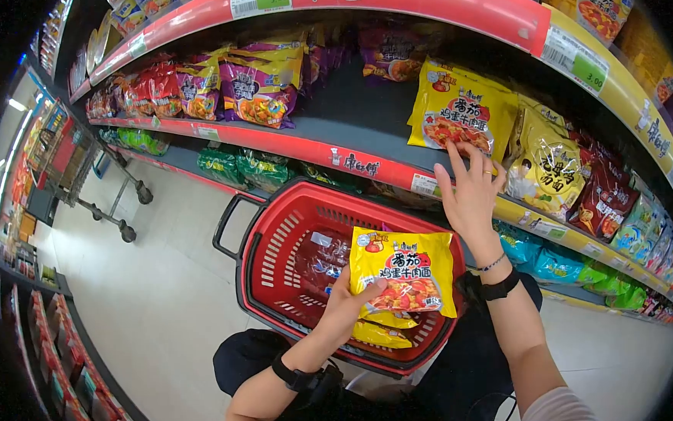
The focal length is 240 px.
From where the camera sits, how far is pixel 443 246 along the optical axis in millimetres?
376

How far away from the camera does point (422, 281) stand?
1.081ft

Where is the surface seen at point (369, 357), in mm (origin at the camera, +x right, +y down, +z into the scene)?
(60, 278, 382)

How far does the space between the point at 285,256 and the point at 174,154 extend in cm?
75.0

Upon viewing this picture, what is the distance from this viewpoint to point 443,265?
35.2 cm

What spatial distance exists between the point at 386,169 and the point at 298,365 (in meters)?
0.330

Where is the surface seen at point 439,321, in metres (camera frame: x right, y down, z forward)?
(0.216, 0.236, 0.428)

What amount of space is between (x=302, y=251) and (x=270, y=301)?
189mm

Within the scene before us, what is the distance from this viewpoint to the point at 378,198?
0.580m

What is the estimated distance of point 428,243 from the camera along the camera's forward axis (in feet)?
1.195

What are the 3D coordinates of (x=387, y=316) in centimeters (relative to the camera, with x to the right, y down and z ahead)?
(10.6, 22.4, 45.6)

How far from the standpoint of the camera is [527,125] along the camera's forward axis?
0.252m

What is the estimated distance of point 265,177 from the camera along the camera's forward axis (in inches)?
23.94

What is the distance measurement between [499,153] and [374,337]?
0.429 meters

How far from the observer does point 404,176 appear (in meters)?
0.375

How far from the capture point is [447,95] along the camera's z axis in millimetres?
311

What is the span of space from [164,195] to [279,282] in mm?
669

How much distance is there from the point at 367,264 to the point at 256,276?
0.937ft
